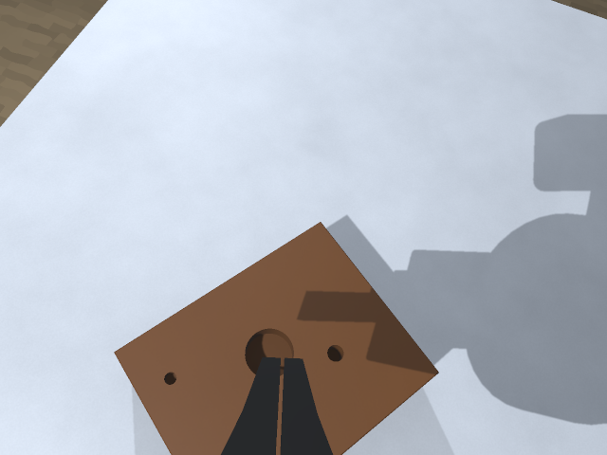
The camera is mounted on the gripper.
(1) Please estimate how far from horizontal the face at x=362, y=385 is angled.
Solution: around 0°
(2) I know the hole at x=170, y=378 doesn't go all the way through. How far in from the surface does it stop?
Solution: around 0.4 cm
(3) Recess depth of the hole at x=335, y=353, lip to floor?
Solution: around 1.1 cm
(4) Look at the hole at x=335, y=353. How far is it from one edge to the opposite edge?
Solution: around 0.7 cm
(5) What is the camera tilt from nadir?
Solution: around 25°
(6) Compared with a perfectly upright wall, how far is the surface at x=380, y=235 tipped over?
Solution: around 90°
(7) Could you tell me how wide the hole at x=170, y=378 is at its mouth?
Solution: around 0.5 cm
